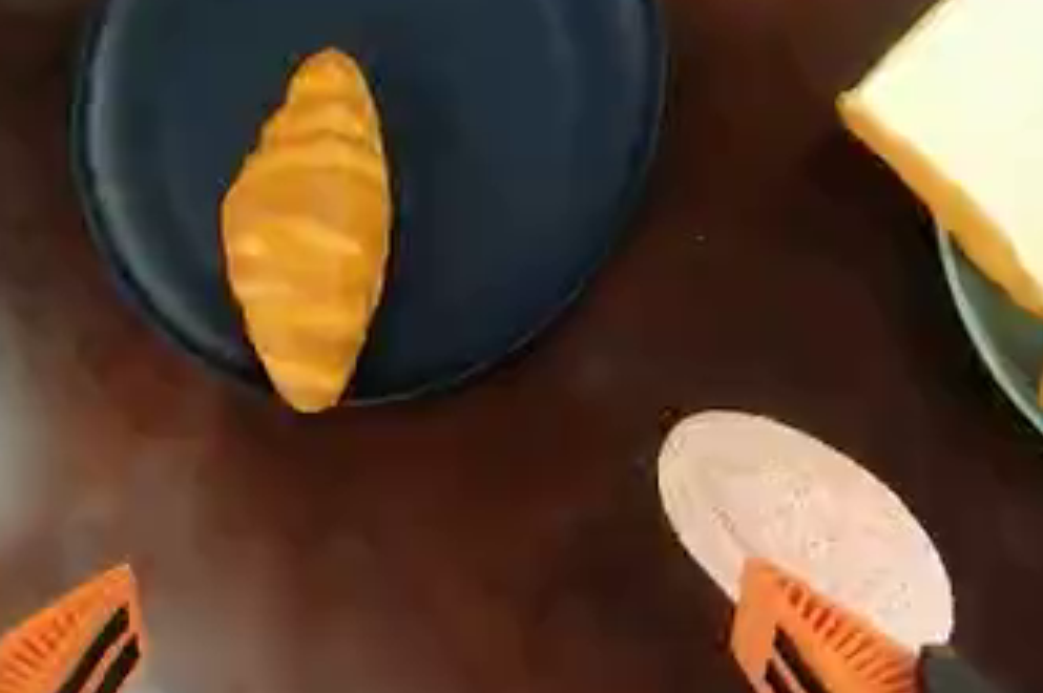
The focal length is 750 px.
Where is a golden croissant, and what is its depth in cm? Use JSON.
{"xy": [313, 193], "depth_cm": 28.3}
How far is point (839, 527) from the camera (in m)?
0.24
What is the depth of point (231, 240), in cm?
29.2
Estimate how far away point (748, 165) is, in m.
0.30
